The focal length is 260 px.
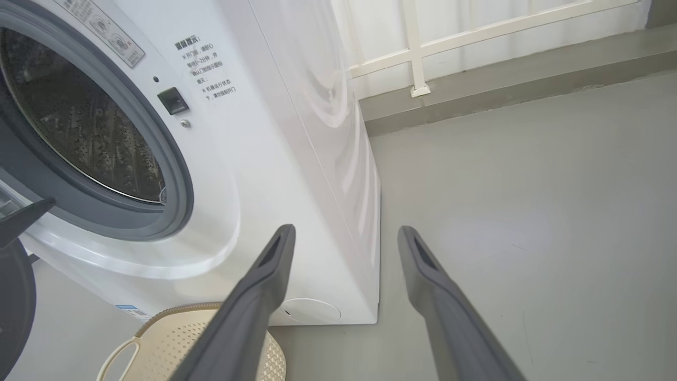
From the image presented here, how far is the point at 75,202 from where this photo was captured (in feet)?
1.29

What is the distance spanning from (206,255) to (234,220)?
0.12m

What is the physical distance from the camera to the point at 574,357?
0.33 metres

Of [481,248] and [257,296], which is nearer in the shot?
[257,296]

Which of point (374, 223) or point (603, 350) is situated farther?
point (374, 223)

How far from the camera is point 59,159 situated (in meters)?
0.40

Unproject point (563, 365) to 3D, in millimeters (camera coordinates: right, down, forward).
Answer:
(305, 235, 331)

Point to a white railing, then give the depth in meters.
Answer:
[418,52], 0.890 meters

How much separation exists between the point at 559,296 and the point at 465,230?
0.648 ft

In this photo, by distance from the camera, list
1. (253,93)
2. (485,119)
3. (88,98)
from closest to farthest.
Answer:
1. (253,93)
2. (88,98)
3. (485,119)

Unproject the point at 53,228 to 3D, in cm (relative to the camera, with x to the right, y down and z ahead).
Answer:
(-48.5, 6.1, 41.3)

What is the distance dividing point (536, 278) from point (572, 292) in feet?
0.17

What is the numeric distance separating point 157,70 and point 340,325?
477 mm

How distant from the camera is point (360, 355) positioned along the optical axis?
1.424 feet

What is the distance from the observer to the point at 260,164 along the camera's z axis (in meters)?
0.25

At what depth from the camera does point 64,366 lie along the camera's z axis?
64.2 cm

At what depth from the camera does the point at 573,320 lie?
0.37 meters

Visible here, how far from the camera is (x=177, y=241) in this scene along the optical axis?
395 millimetres
